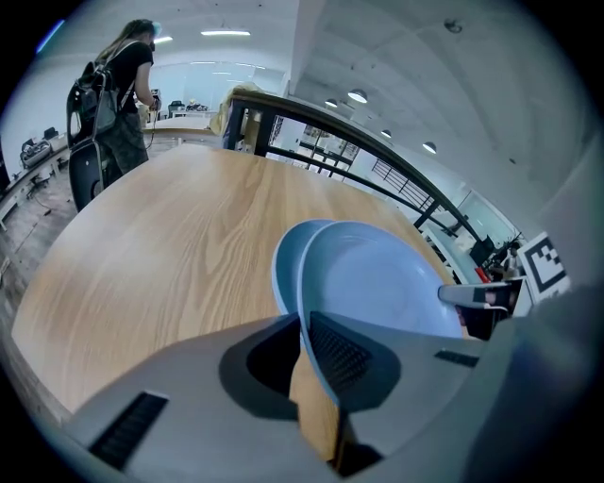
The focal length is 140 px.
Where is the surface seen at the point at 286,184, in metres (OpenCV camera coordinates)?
(-0.047, -0.179, 0.413)

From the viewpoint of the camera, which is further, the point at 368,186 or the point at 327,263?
the point at 368,186

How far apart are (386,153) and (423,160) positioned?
20.848 feet

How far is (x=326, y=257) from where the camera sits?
0.159m

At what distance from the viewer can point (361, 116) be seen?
178.51 inches

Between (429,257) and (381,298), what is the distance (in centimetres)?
51.3

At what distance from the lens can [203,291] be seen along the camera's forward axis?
14.3cm

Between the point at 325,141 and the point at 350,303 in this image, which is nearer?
the point at 350,303

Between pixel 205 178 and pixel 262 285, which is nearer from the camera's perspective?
pixel 262 285

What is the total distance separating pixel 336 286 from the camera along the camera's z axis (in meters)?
0.153

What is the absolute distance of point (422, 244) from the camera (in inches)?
20.27

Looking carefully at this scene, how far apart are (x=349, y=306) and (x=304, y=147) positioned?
7.130 meters

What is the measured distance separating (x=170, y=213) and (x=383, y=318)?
1.191 ft

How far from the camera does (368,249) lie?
0.633ft

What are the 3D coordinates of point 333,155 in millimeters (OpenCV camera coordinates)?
(1485, -4145, 6008)

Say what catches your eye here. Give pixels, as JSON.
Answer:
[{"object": "person", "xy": [119, 103]}]

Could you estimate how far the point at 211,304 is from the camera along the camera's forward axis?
0.450 feet

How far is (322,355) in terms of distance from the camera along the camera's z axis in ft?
0.279
